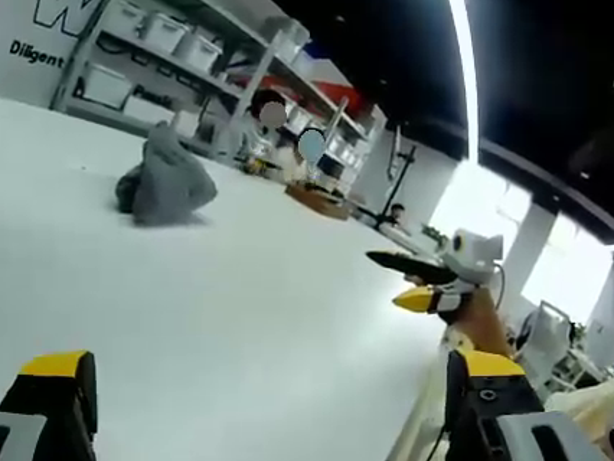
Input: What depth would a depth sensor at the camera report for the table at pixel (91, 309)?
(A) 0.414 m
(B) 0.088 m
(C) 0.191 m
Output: (C) 0.191 m
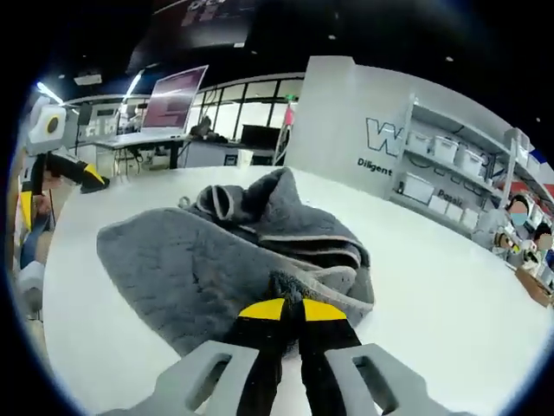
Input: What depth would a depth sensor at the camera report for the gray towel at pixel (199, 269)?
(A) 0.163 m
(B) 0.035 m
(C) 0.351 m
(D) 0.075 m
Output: (A) 0.163 m
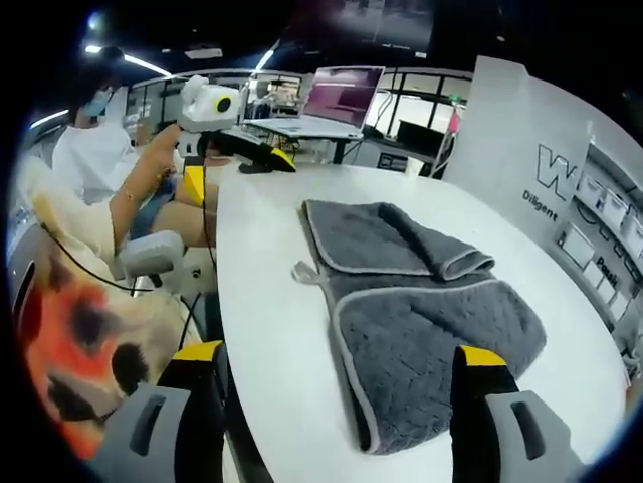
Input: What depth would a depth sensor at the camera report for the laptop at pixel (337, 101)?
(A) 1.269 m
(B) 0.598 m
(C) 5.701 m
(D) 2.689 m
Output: (B) 0.598 m
